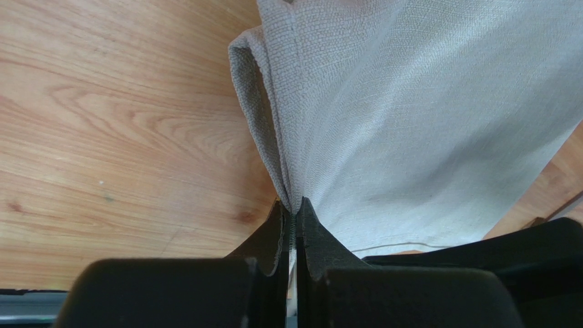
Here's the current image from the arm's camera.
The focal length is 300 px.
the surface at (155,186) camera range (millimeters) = 176
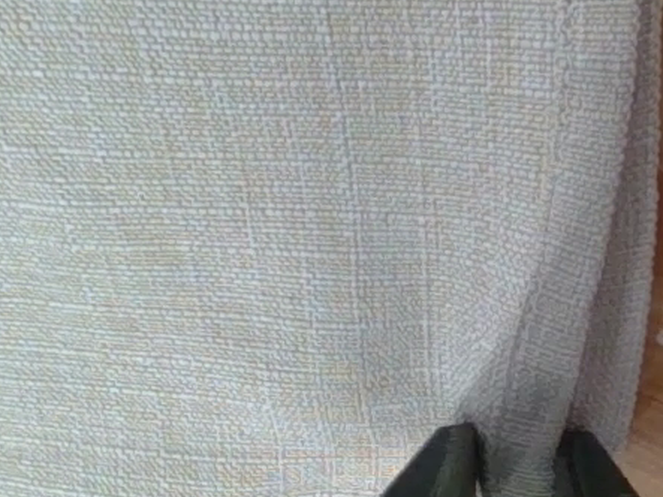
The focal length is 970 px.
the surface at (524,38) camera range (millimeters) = 121
